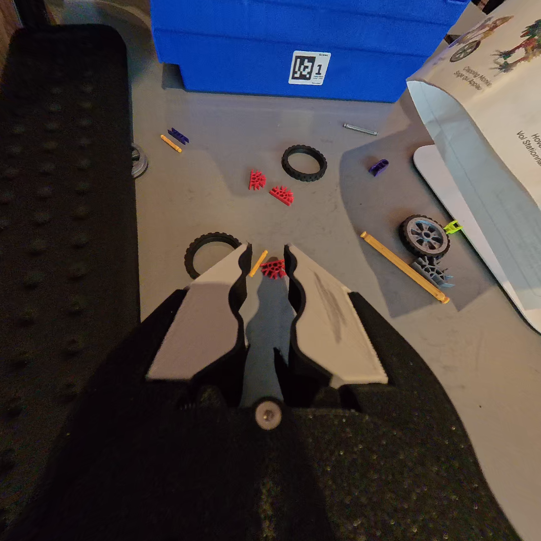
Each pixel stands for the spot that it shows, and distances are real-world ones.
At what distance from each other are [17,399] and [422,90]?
0.306m

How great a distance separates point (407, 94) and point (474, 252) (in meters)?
0.246

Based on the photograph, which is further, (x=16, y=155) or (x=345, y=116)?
(x=345, y=116)

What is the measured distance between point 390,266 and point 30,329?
24.6 centimetres

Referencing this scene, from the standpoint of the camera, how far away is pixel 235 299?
0.096m

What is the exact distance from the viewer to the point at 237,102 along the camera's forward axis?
0.844ft

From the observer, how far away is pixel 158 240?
0.582ft

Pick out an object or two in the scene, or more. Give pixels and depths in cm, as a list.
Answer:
- instruction booklet (498, 117): 10.3 cm
- grey connector (432, 271): 19.3 cm
- black tyre (209, 253): 17.9 cm
- small red connector (272, 268): 17.8 cm
- long yellow rod (404, 267): 19.0 cm
- black mat (64, 175): 16.3 cm

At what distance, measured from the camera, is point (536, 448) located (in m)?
0.151

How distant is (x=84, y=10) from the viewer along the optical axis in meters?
0.291

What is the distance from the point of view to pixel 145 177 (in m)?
0.200

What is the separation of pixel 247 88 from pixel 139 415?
12.43 inches

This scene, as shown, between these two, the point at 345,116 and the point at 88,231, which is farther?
the point at 345,116

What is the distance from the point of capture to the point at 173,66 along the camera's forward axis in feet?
0.881

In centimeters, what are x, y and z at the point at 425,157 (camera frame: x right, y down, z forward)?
(17.3, -12.6, 25.4)

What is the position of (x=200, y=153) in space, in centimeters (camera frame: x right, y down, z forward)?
(-6.8, -11.3, 21.9)

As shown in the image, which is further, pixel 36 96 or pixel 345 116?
pixel 345 116

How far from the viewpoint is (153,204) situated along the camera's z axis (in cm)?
19.0
